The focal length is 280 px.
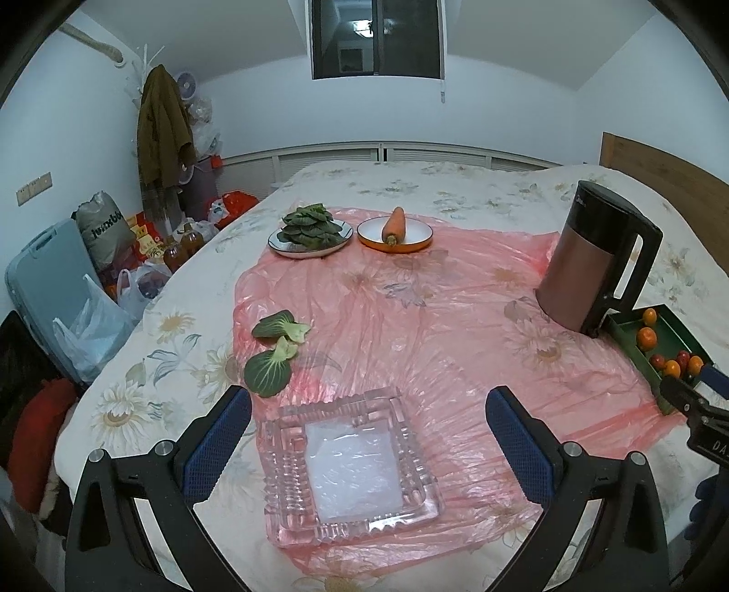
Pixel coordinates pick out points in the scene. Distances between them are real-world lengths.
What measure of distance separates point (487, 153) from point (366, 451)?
222.1 cm

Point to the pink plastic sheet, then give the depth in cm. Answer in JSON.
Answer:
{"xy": [410, 328], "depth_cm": 38.9}

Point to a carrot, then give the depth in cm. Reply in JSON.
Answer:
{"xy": [394, 228], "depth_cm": 56.5}

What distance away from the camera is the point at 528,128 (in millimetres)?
1571

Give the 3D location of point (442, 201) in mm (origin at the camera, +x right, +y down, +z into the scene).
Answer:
(254, -350, 854)

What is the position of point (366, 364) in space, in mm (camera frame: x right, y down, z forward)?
(1, 71, 341)

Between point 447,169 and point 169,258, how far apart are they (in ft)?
5.122

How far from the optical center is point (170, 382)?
0.999 feet

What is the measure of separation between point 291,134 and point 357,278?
73.52 inches

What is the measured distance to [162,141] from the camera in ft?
3.623

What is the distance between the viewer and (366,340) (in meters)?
0.374

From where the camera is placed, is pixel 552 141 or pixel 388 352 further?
pixel 552 141

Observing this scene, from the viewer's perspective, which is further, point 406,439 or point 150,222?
point 150,222

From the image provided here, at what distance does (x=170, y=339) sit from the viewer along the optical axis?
369mm

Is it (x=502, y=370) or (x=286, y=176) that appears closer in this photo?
(x=502, y=370)

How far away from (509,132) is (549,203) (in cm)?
120.7

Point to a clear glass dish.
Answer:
[350, 460]

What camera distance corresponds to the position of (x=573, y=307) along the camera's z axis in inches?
14.85

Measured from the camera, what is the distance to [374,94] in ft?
5.143

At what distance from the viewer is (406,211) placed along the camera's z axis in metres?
0.753
